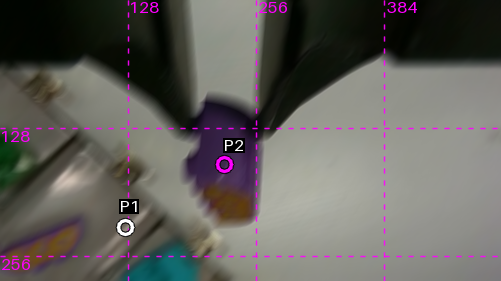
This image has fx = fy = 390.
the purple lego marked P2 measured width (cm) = 3
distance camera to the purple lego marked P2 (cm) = 13
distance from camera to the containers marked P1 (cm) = 32
